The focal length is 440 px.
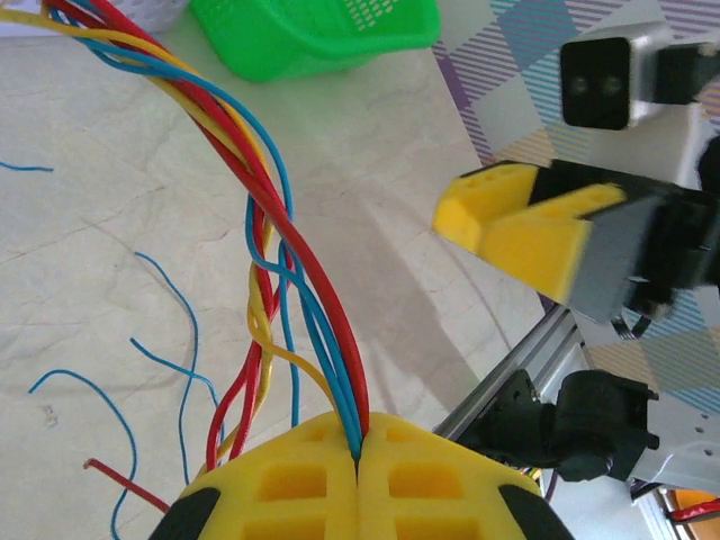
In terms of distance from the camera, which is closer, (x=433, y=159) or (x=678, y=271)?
(x=678, y=271)

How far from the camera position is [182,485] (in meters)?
0.265

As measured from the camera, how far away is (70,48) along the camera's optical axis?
0.294 m

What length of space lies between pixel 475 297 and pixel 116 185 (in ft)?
1.321

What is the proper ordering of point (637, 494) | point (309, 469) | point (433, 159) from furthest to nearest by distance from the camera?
1. point (637, 494)
2. point (433, 159)
3. point (309, 469)

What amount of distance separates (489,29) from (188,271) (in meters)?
0.603

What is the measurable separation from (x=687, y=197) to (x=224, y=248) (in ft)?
0.915

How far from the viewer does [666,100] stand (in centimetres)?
19.1

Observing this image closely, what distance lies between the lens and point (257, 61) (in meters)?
0.353

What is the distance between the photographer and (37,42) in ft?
0.921

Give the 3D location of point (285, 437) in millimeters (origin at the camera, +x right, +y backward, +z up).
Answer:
(-12, -79, -30)

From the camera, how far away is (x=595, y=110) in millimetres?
205

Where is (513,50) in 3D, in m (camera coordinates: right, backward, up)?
(0.237, -0.649, 0.328)

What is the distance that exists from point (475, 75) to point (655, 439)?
56.5 centimetres

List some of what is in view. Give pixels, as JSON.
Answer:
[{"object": "cables", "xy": [287, 231]}]

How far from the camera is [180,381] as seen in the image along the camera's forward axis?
28.1 centimetres

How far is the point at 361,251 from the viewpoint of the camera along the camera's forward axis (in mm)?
427

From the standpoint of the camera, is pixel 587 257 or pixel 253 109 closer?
pixel 587 257
